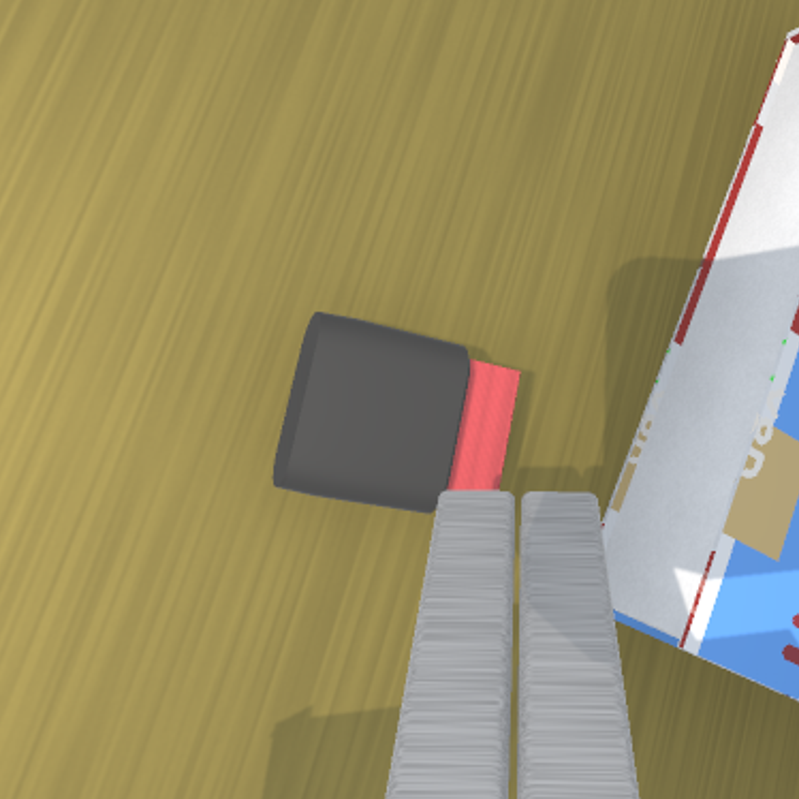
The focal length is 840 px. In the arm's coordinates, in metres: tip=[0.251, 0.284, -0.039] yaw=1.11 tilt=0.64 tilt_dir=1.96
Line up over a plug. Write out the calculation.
Plug: pixel (392, 417)
Spot straight below the gripper: (434, 501)
Gap right in the image ≈ -0.012 m
Gap up in the image ≈ 0.014 m
Image right, in the arm's axes = (cos(yaw), sin(yaw)) = (cos(1.11), sin(1.11)) = (0.445, 0.896)
Image up, in the arm's axes = (-sin(yaw), cos(yaw)) = (-0.896, 0.445)
Move = gap right * image right + gap up * image up = -0.012 * (0.445, 0.896) + 0.014 * (-0.896, 0.445) = (-0.018, -0.005) m
New position = tip + move = (0.251, 0.284) + (-0.018, -0.005) = (0.233, 0.279) m
Distance to move = sqrt((-0.018)^2 + (-0.005)^2) = 0.019 m
Lined up before the move (within 0.02 m)? 0.019 < 0.02, so yes
